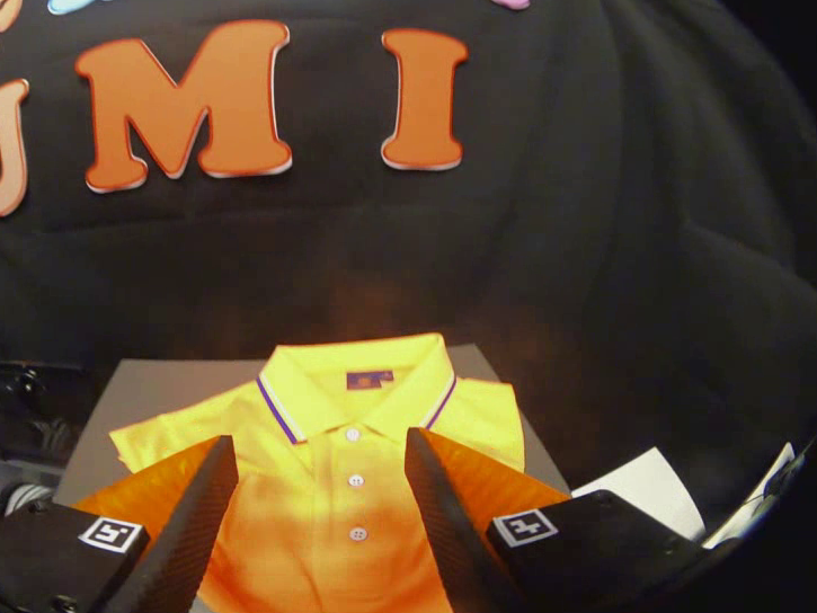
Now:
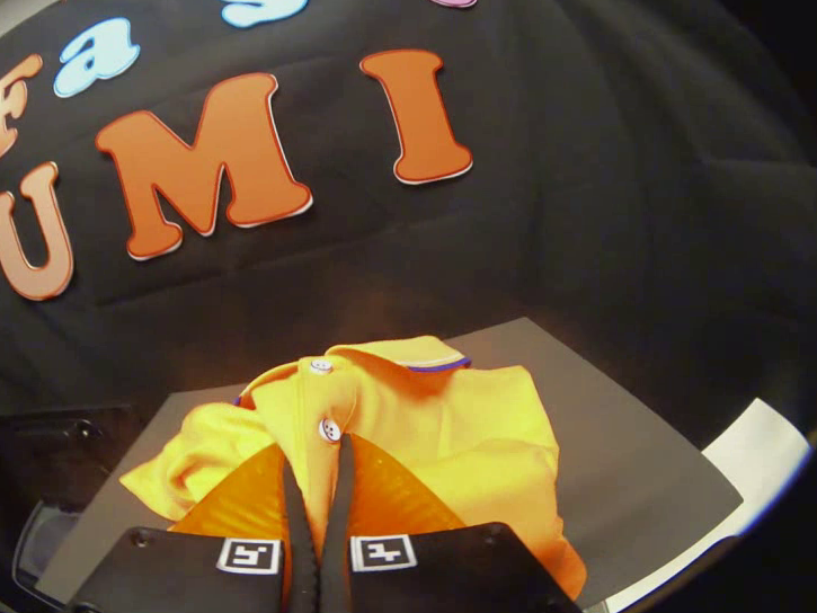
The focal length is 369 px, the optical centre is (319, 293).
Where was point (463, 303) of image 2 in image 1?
[407, 294]
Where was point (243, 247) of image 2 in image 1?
[208, 196]
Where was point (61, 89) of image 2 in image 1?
[55, 6]
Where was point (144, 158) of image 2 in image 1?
[124, 88]
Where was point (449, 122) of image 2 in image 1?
[452, 115]
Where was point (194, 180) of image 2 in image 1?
[172, 120]
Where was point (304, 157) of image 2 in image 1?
[295, 117]
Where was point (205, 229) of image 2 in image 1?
[172, 170]
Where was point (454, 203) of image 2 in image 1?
[430, 194]
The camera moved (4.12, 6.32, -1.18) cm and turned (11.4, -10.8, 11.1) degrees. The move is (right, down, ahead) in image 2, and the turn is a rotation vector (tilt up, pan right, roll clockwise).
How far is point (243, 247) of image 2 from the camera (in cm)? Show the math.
Same point in image 1: (208, 196)
Lens distortion: too large to triangulate
Depth by eye ≈ 67.5 cm
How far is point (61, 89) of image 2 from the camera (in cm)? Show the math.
Same point in image 1: (55, 6)
Lens distortion: too large to triangulate
Depth by eye ≈ 57.8 cm
